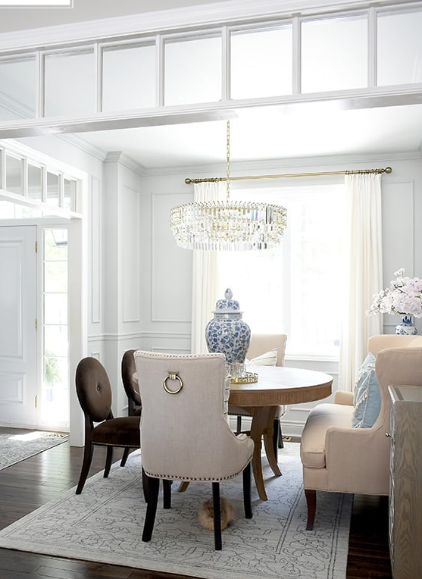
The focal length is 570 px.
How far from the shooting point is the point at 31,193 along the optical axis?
6.11m

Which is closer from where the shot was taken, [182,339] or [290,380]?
[290,380]

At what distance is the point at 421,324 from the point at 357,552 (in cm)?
297

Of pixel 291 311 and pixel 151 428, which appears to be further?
pixel 291 311

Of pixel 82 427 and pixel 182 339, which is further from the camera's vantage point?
pixel 182 339

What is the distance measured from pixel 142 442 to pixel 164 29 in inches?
81.9

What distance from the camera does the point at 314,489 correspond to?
3.25m

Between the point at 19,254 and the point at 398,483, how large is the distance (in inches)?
190

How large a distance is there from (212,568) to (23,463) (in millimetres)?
2417

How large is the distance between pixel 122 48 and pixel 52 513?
8.86 feet

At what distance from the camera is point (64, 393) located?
19.4ft

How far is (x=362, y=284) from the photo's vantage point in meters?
5.65

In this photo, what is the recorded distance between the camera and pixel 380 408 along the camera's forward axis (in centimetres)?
319

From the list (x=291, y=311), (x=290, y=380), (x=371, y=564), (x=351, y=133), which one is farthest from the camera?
(x=291, y=311)

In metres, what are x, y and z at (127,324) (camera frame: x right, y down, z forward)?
(-0.89, 0.38, 6.06)

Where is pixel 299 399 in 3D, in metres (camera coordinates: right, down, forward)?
(0.54, 0.66, 3.46)

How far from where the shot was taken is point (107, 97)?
4.06m

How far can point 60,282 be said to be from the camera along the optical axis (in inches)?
234

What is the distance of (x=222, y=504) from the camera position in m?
3.44

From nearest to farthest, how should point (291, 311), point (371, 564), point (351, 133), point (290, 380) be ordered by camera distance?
1. point (371, 564)
2. point (290, 380)
3. point (351, 133)
4. point (291, 311)

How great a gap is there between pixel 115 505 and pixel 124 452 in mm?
897

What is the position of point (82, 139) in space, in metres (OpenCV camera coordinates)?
(-1.17, -1.37, 5.22)

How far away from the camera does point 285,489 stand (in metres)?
4.03
